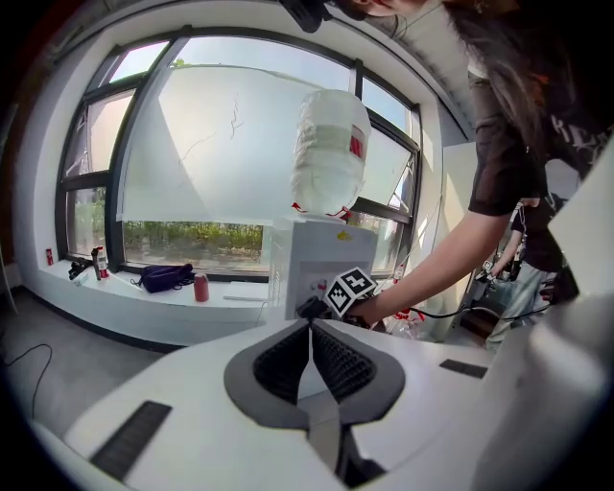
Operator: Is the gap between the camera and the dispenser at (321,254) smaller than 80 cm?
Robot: Yes
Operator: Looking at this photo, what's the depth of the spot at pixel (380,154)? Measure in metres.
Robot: It's roughly 1.143 m from the lens.
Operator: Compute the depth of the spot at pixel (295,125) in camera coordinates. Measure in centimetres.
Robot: 86.4 cm, roughly.
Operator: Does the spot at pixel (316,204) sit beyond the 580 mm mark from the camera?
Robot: No
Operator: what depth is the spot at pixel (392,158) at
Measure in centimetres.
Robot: 120.5 cm.
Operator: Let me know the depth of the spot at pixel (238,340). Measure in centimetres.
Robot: The spot at pixel (238,340) sits about 7.1 cm away.
